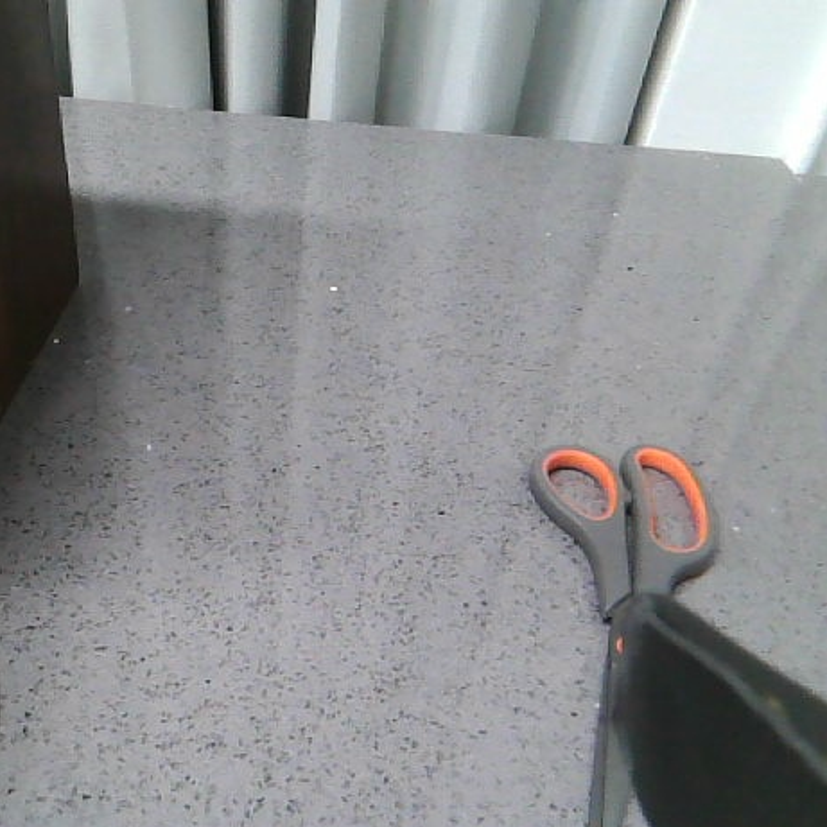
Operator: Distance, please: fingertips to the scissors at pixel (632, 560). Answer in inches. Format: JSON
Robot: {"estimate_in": 11}
